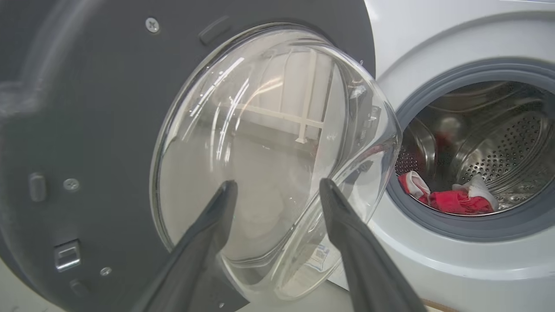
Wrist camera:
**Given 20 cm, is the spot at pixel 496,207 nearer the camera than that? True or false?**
False

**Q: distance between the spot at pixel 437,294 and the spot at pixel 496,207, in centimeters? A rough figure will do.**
24 cm

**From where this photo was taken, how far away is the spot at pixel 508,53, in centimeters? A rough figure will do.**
29 cm

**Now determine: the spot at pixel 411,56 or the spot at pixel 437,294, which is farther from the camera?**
The spot at pixel 437,294

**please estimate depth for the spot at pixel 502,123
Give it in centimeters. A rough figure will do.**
54 cm

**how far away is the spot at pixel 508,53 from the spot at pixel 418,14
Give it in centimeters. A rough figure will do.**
14 cm

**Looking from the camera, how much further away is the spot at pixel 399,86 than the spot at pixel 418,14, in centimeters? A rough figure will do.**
6 cm

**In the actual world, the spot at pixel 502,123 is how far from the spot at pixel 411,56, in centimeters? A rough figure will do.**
43 cm

